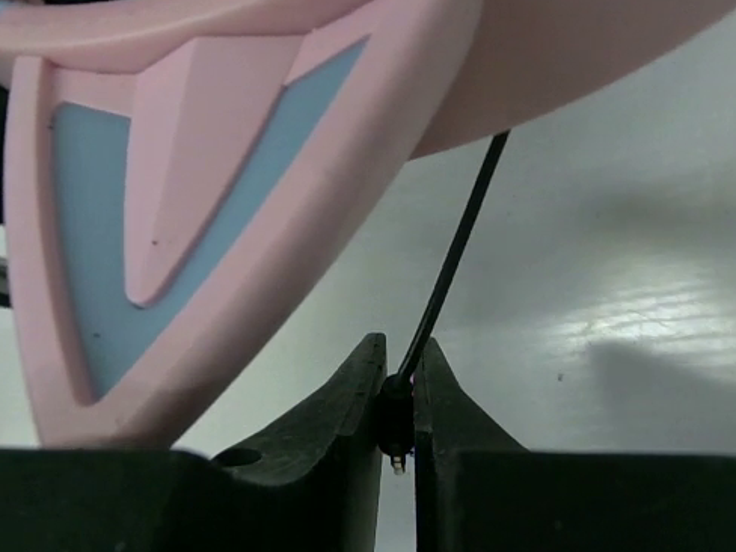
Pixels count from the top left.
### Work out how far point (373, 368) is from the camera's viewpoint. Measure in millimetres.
117 mm.

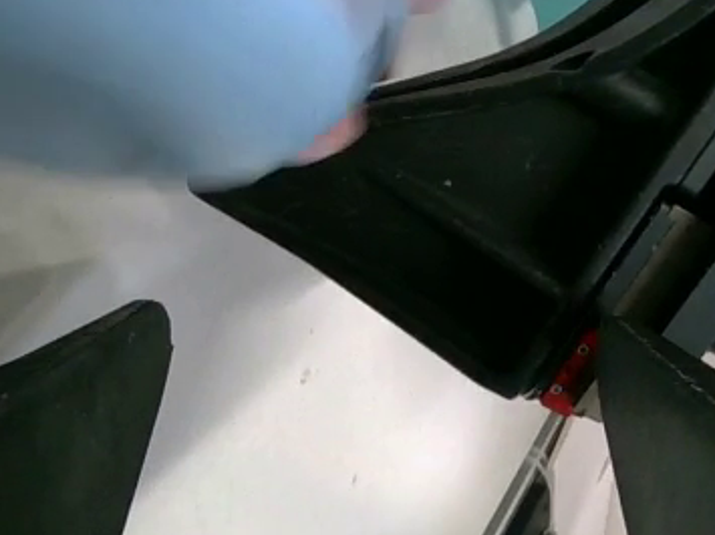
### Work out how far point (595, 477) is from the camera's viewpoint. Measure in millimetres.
662 mm.

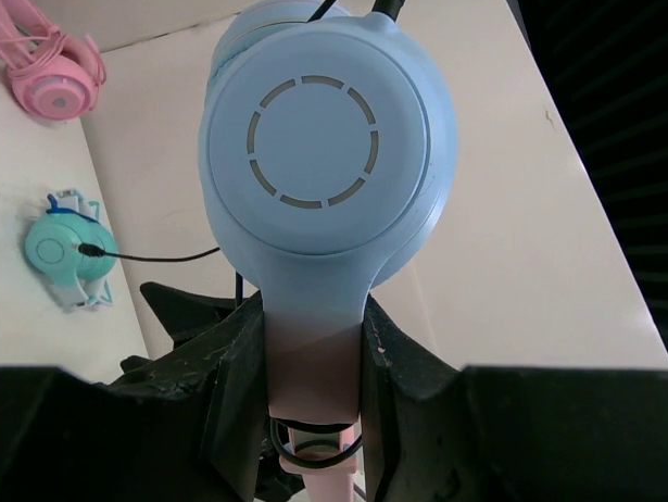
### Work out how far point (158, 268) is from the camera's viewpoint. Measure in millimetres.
831 mm.

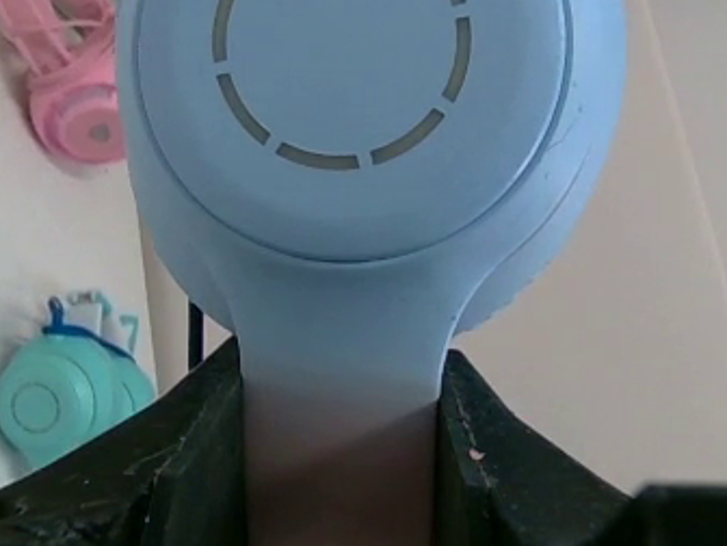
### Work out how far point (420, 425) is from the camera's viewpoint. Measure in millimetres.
120 mm.

